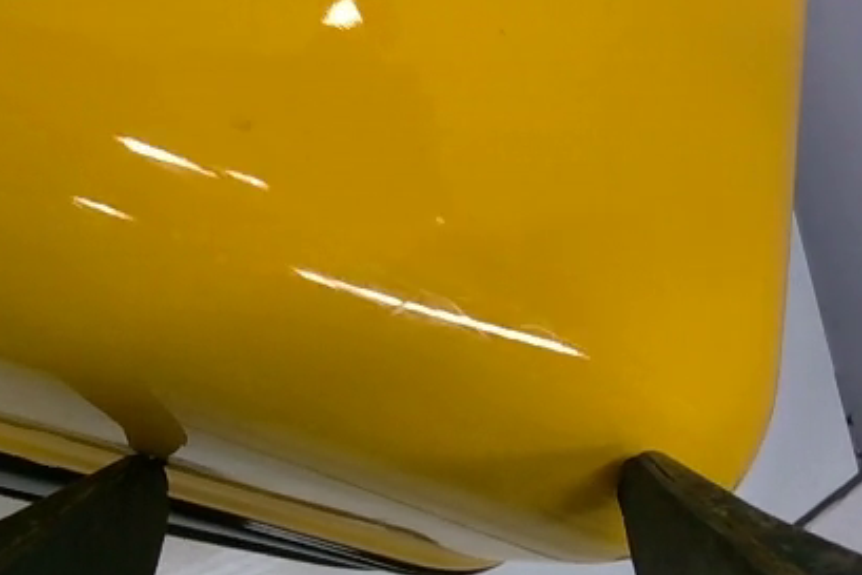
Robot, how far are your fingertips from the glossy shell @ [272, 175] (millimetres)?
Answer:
I'd put it at 56 mm.
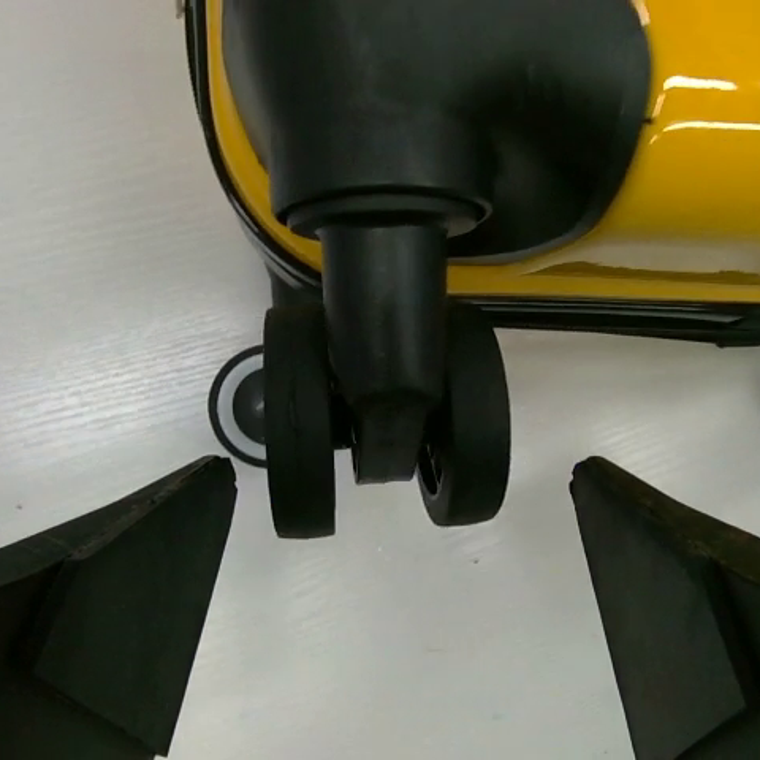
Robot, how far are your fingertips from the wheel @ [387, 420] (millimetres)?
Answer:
I'd put it at 29 mm.
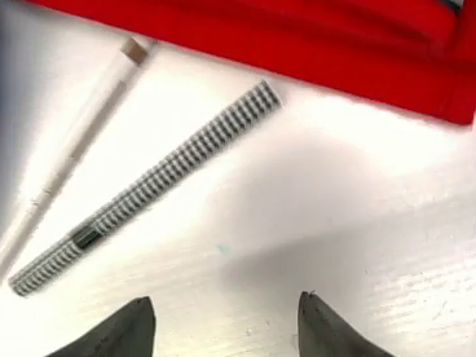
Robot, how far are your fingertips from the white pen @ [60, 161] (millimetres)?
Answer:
I'd put it at 102 mm.
